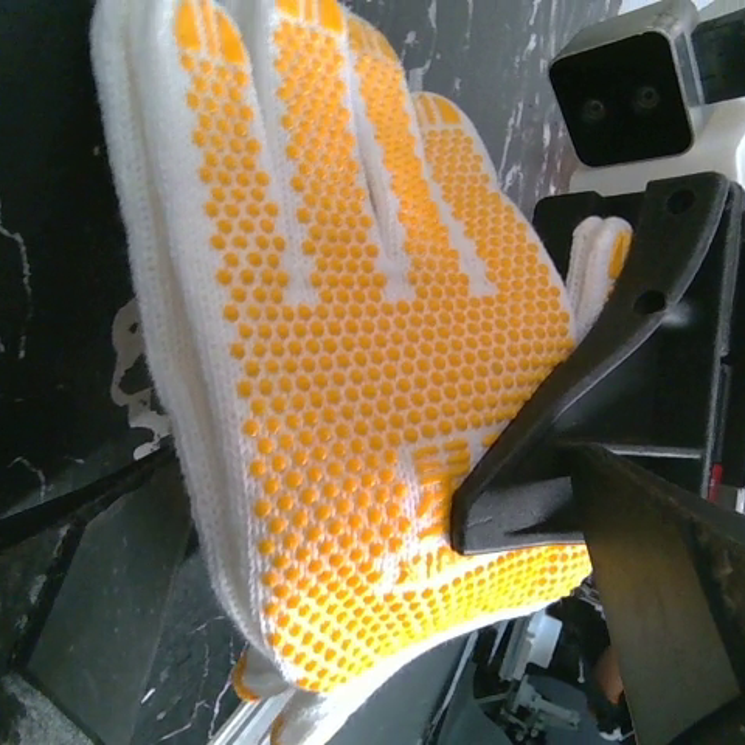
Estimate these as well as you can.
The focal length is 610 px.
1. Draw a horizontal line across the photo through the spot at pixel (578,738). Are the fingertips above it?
yes
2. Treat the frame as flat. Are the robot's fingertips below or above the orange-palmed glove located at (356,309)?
below
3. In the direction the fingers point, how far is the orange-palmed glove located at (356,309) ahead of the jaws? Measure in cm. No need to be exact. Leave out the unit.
1
